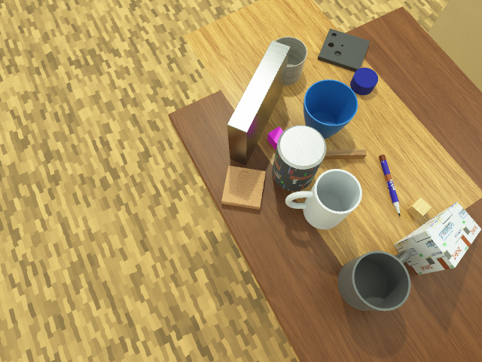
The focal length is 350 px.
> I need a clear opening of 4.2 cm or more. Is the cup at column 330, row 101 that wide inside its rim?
yes
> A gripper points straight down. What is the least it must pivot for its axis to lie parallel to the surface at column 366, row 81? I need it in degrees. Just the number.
90
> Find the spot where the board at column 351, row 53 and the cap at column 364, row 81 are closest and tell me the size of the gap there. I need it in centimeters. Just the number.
0.7
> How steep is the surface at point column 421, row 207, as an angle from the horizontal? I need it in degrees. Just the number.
1
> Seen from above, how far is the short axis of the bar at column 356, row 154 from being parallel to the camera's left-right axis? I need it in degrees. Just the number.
90
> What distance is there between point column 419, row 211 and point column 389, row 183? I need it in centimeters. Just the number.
6.6
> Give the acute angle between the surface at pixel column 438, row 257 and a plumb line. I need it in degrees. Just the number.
0
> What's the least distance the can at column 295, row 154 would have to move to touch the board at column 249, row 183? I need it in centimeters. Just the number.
1.2
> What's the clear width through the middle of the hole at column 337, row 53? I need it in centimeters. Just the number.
1.3
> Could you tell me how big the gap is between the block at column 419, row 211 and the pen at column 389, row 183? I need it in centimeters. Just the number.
1.4
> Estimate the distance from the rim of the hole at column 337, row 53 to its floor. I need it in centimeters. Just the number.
0.5
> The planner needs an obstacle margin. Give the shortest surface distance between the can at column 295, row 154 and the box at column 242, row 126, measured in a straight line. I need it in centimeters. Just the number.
4.4
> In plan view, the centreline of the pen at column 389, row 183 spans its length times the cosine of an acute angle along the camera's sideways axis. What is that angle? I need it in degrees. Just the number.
82
